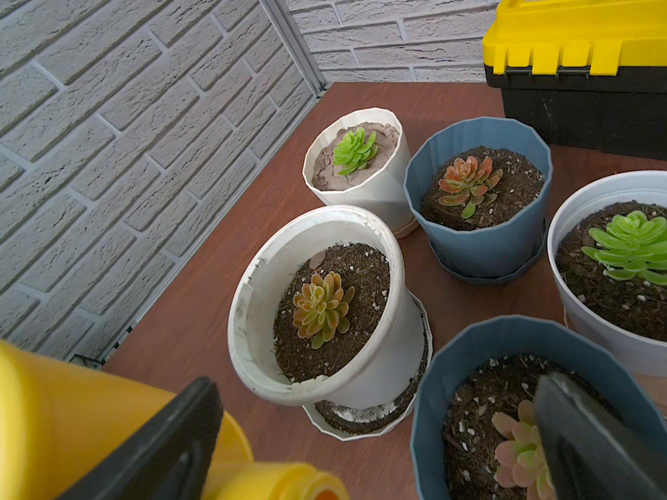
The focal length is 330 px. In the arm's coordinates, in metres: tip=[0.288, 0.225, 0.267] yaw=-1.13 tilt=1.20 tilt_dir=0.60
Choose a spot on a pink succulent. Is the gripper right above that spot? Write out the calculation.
Pink succulent: at (517, 449)
Going straight down, the gripper lands at: (484, 462)
Error right in the picture ≈ 0.024 m
Error up in the picture ≈ 0.005 m
Picture right, in the arm's axes = (cos(yaw), sin(yaw)) = (cos(-1.13), sin(-1.13)) = (0.427, -0.904)
Picture up, in the arm's axes = (-sin(yaw), cos(yaw)) = (0.904, 0.427)
Move = error right × picture right + error up × picture up = 0.024 × (0.427, -0.904) + 0.005 × (0.904, 0.427) = (0.015, -0.020) m
Target = tip + move = (0.288, 0.225) + (0.015, -0.020) = (0.303, 0.205) m
Distance to move = √(0.015² + (-0.020)²) = 0.025 m
Lined up (within 0.02 m)? 0.025 ≥ 0.02, so no
